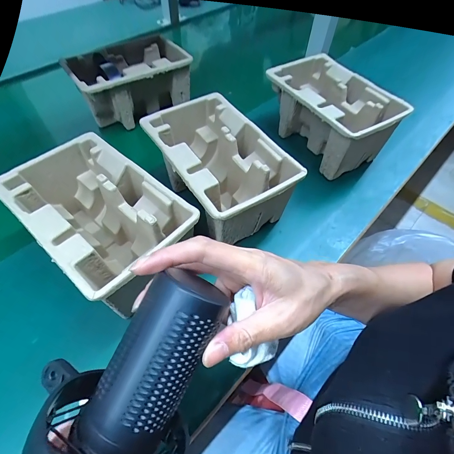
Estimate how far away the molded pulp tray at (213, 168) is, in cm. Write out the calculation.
Edge pixels: (182, 103), (276, 222)
Real size ≈ 23.8 cm
Size in the image = √((276 - 182)² + (222 - 103)²) = 152 px
Focal length ≈ 270 px
Distance from the camera = focal length · real size / size in the image = 270 · 23.8 / 152 = 42.3 cm
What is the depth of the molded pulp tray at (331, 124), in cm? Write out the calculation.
Edge pixels: (266, 70), (374, 158)
Real size ≈ 26.3 cm
Size in the image = √((374 - 266)² + (158 - 70)²) = 139 px
Distance from the camera = focal length · real size / size in the image = 270 · 26.3 / 139 = 51.1 cm
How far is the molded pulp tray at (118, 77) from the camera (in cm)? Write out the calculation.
Edge pixels: (79, 90), (192, 56)
Real size ≈ 24.3 cm
Size in the image = √((192 - 79)² + (90 - 56)²) = 118 px
Distance from the camera = focal length · real size / size in the image = 270 · 24.3 / 118 = 55.6 cm
